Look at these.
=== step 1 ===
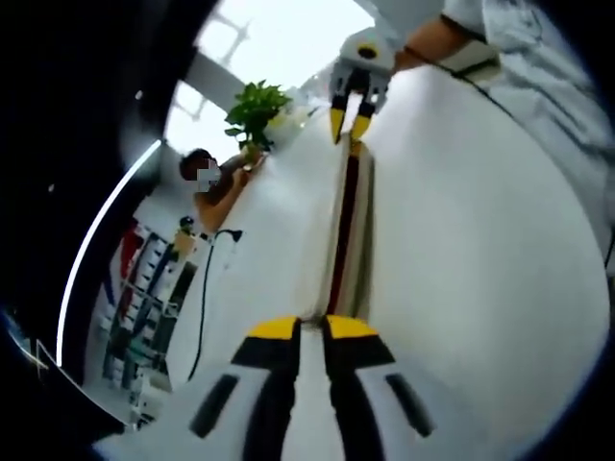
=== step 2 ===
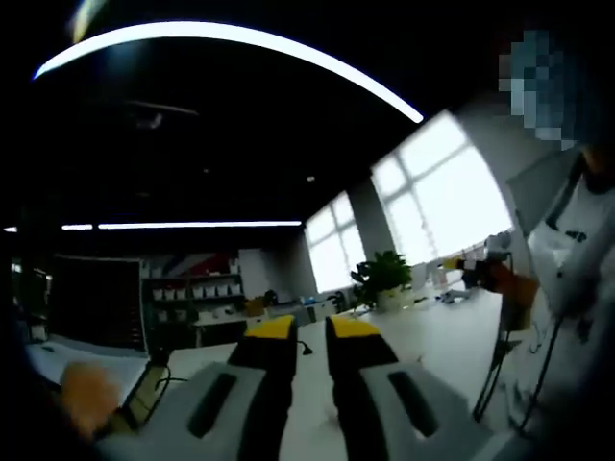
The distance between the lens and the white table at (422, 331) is 51.8 centimeters.
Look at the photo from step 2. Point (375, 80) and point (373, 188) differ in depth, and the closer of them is point (375, 80).
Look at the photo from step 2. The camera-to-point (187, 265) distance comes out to 437.0 centimeters.
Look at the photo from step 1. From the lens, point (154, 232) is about 368.2 centimeters away.
